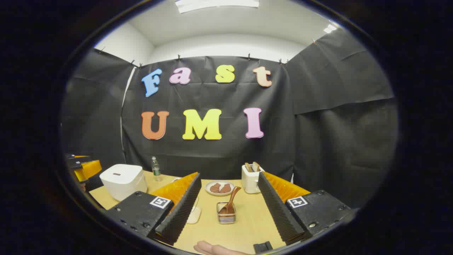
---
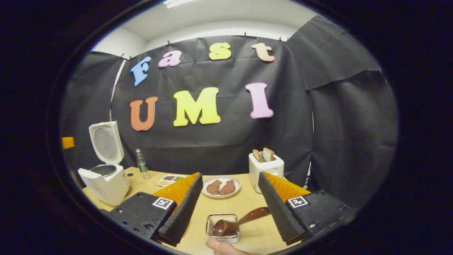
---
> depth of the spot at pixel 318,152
about 66.9 centimetres
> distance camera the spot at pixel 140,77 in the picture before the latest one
about 90.9 centimetres
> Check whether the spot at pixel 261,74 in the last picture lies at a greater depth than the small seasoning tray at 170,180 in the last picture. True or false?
true
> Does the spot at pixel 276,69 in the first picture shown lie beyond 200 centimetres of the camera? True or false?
false
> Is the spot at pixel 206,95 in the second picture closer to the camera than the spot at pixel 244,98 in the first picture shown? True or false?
true
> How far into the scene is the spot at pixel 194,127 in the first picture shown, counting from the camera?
about 99.4 centimetres
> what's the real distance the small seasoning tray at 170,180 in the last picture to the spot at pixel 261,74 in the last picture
about 106.2 centimetres
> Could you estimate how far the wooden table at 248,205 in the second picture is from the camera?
about 34.3 centimetres
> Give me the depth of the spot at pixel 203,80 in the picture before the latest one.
about 102.9 centimetres
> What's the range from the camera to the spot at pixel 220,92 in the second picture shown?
about 79.9 centimetres
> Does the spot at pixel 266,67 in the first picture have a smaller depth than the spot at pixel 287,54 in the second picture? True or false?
false
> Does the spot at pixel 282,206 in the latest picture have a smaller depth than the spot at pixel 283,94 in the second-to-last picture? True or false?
true
